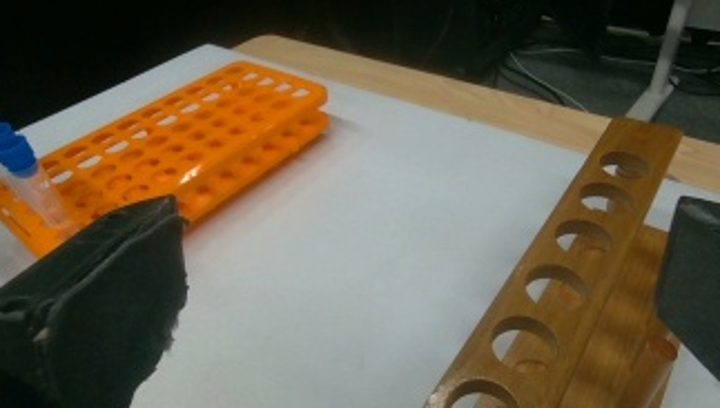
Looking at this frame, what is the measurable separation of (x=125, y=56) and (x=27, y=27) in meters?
0.233

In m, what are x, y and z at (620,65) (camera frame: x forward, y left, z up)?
(1.768, -0.977, 0.518)

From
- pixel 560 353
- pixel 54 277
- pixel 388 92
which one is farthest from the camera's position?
pixel 388 92

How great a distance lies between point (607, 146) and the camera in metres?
0.246

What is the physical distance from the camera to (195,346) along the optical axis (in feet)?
0.937

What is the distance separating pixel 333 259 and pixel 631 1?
6.757ft

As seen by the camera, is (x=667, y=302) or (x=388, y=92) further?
(x=388, y=92)

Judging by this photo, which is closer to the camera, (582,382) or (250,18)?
(582,382)

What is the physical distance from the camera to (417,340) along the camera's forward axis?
0.272m

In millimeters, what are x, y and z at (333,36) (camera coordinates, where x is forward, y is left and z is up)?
(1685, 93, 589)

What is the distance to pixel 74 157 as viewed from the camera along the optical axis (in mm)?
366

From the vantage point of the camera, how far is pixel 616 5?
6.224 ft

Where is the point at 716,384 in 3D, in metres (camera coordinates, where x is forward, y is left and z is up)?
(0.234, -0.174, -0.088)

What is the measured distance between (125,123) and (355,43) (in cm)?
139.4

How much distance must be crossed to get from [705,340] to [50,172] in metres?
0.395

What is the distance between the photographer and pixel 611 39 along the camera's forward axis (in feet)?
6.356

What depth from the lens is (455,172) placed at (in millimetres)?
380

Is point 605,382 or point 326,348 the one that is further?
point 326,348

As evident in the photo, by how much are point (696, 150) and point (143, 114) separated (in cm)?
46.9

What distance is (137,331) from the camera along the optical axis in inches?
2.87

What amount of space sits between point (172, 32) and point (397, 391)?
127.5cm

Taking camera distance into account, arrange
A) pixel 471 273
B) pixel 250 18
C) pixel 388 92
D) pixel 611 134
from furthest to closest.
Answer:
pixel 250 18 > pixel 388 92 > pixel 471 273 > pixel 611 134

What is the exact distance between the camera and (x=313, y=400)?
0.828ft
